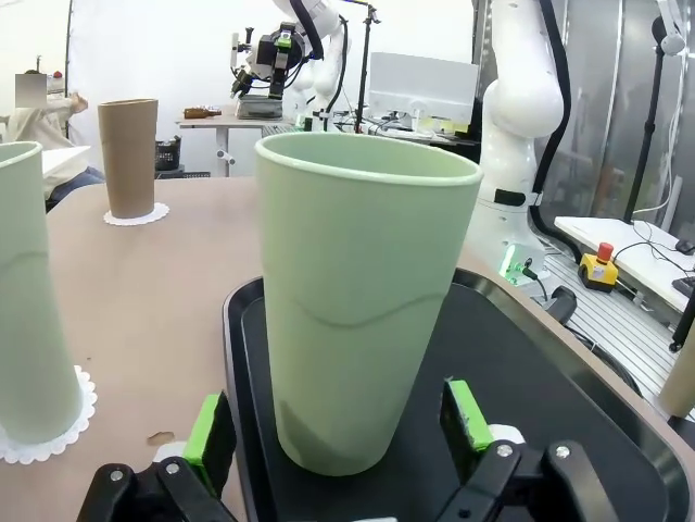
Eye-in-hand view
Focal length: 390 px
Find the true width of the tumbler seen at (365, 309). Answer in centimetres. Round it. 7 centimetres
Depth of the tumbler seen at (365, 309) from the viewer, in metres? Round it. 0.13 metres
